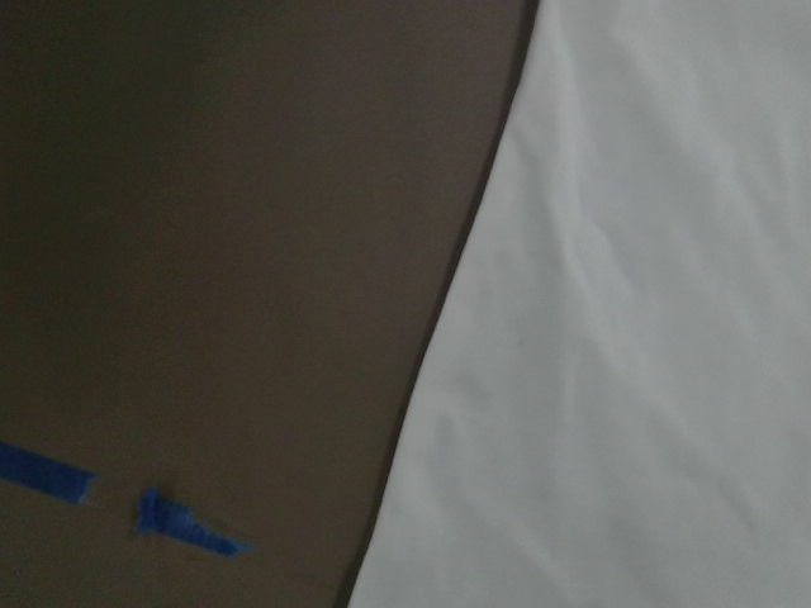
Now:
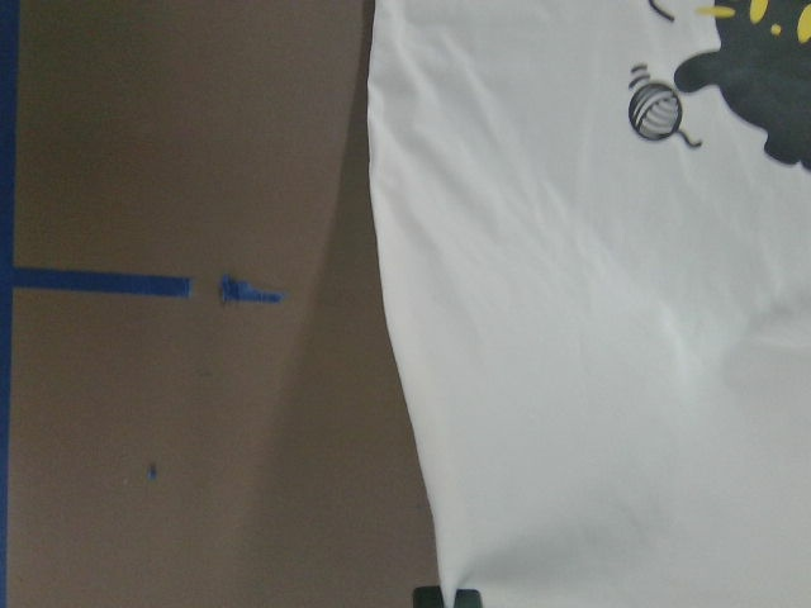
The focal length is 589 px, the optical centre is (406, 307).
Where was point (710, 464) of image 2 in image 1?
out of view
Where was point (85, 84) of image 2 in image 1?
[30, 99]
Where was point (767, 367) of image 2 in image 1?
out of view
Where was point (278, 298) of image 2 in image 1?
[232, 549]
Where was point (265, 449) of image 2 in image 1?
out of view
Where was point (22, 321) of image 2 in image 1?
out of view
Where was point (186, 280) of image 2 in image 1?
[83, 476]
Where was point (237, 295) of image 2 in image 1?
[164, 525]
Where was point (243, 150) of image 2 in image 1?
[258, 284]
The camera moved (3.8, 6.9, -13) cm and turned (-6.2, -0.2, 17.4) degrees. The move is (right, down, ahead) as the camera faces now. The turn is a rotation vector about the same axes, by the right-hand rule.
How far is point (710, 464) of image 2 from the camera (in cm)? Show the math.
Same point in image 1: out of view, so can't triangulate
Depth by eye ≈ 32.4 cm
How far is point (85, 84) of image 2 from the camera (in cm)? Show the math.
Same point in image 1: (30, 99)
Lens distortion: small
With the camera's turn undone = (30, 99) rotated by (6.2, 0.2, -17.4) degrees = (-36, 154)
Shift in x = -36 - 85 = -121 px
Pixels from centre = -36 - 406 = -442 px
Depth = (focal length * move right - pixels from centre * move ahead) / shift = (589 * 3.8 - (-442) * (-13)) / (-121) = (2238.2 - 5746) / (-121) = -3507.8 / (-121) = 29.0 cm
